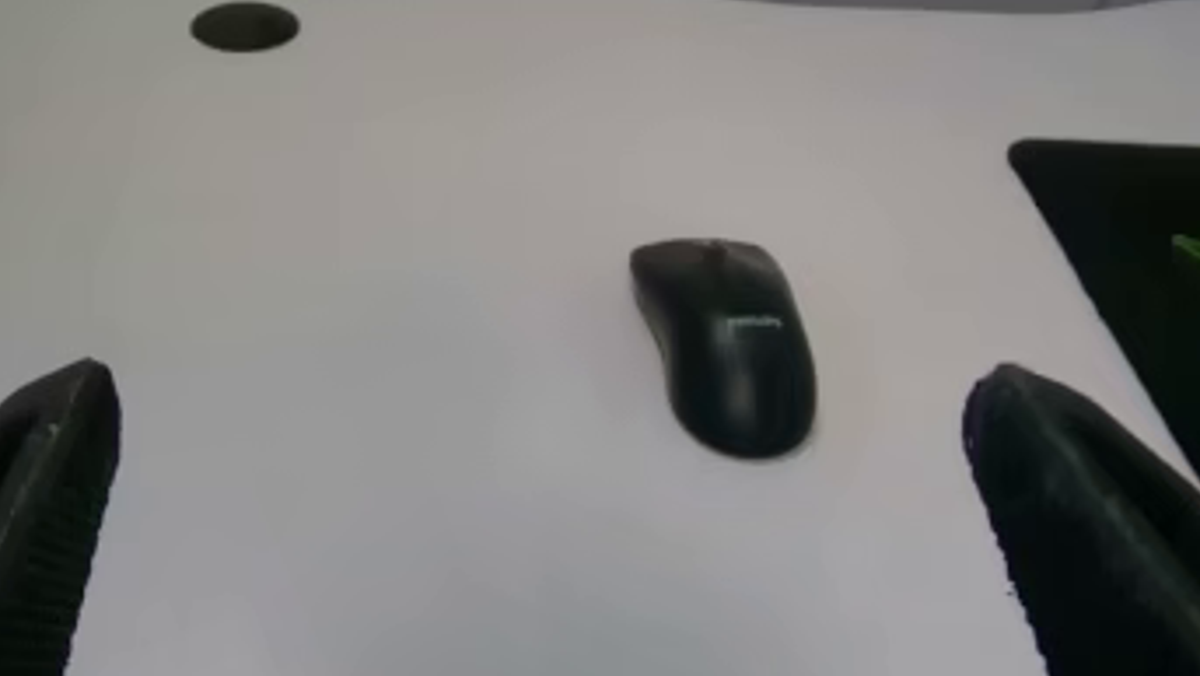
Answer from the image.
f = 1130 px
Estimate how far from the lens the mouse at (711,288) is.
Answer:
Close to 43.0cm.
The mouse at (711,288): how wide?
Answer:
Roughly 5.1cm.
